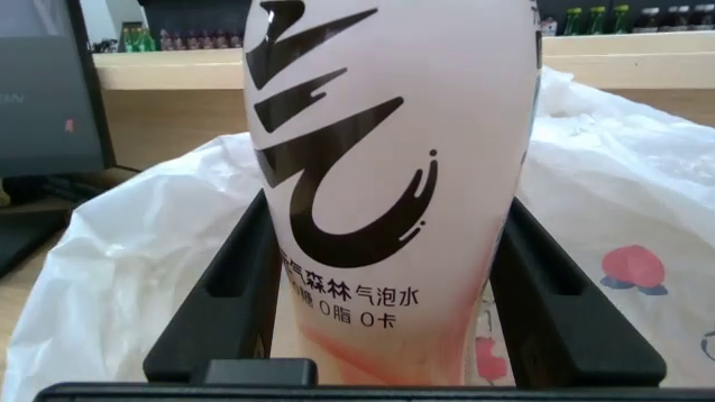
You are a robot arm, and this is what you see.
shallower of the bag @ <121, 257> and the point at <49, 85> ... the bag @ <121, 257>
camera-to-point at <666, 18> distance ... 135.1cm
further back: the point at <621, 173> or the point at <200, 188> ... the point at <200, 188>
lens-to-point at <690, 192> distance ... 14.3cm
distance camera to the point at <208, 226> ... 19.4cm
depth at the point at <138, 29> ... 174.0cm
